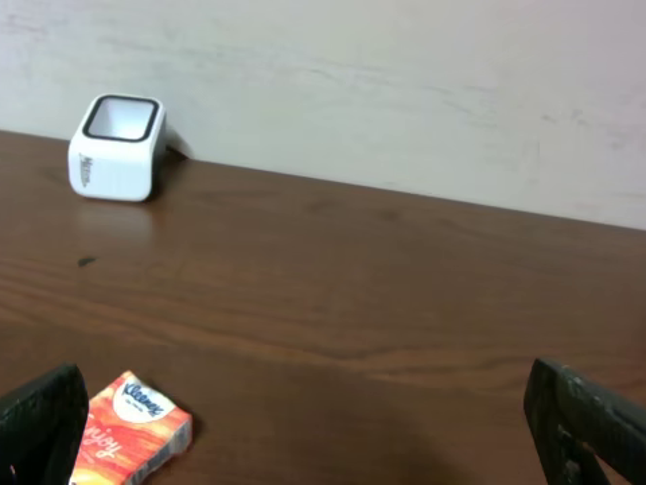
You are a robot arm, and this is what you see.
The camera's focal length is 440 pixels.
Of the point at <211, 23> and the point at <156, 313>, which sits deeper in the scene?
point at <211, 23>
